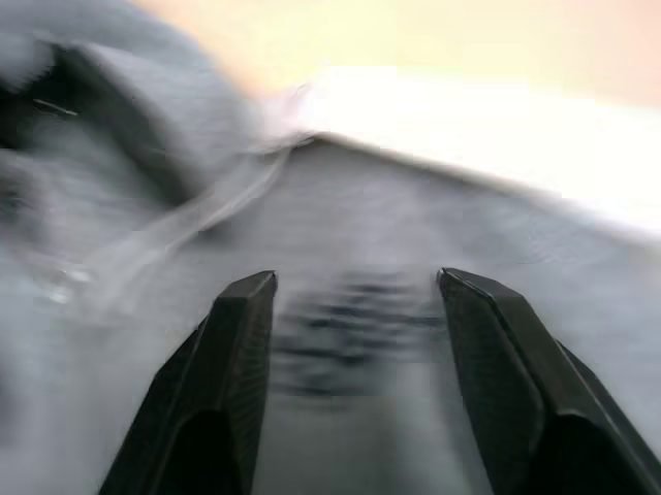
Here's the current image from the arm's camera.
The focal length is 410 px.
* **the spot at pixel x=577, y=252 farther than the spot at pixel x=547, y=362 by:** 1.6 inches
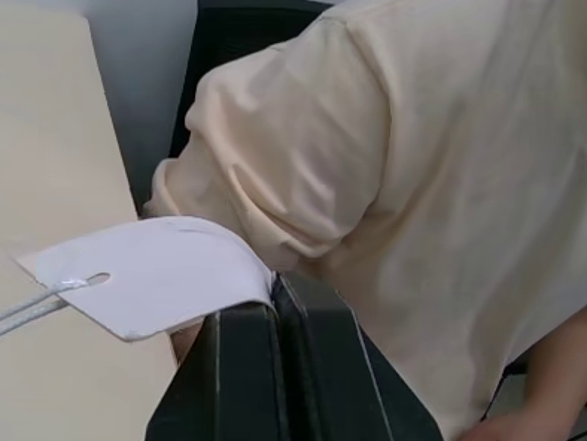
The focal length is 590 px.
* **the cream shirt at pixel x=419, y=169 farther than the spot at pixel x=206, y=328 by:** 14.2 inches
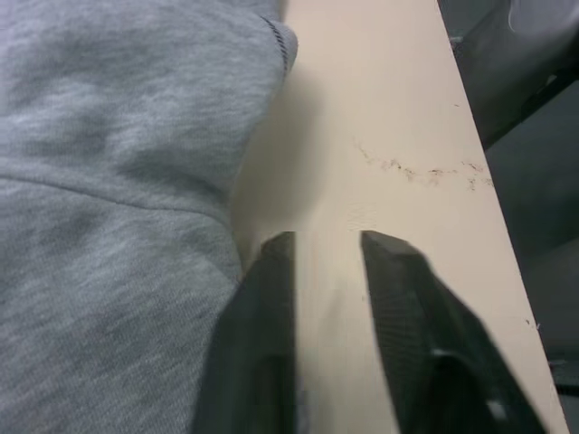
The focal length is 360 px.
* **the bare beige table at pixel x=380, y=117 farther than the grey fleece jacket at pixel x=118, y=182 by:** 3.5 inches
